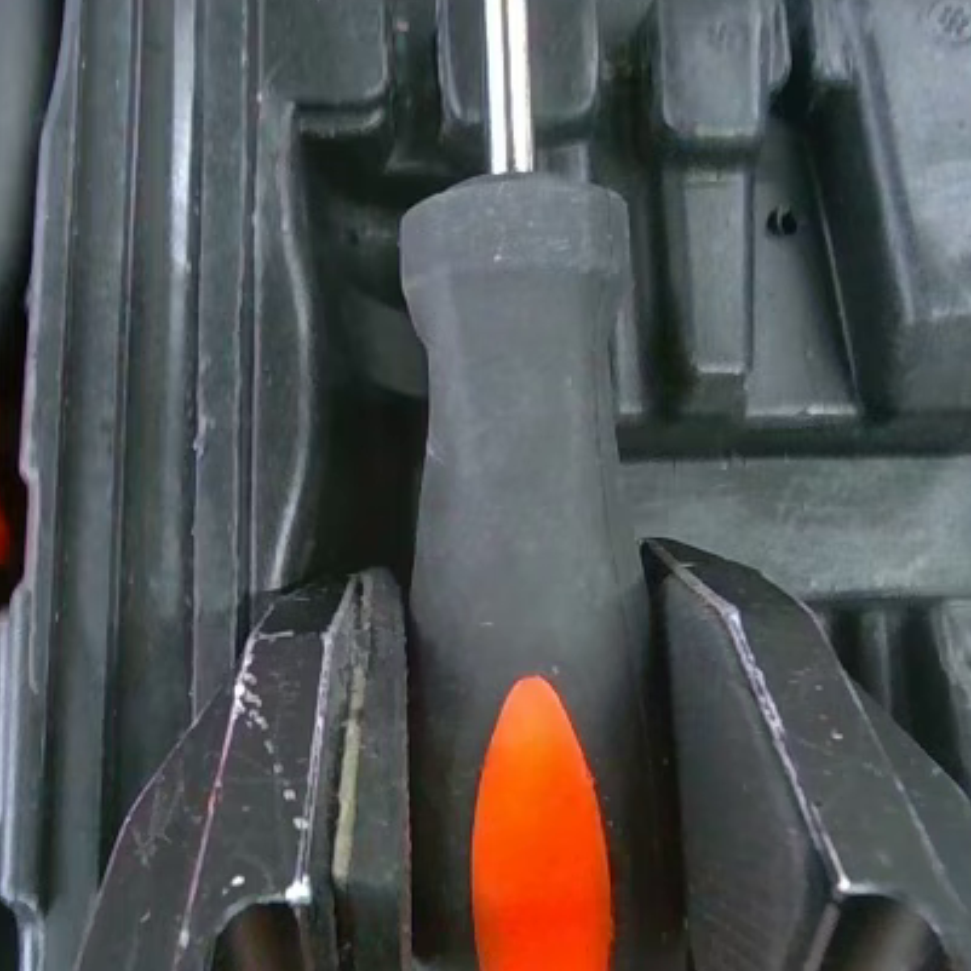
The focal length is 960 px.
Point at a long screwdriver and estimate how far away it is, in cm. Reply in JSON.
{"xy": [533, 763], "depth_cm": 7.7}
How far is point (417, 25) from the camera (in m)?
0.111
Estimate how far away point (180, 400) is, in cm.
9.8
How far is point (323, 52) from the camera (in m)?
0.105
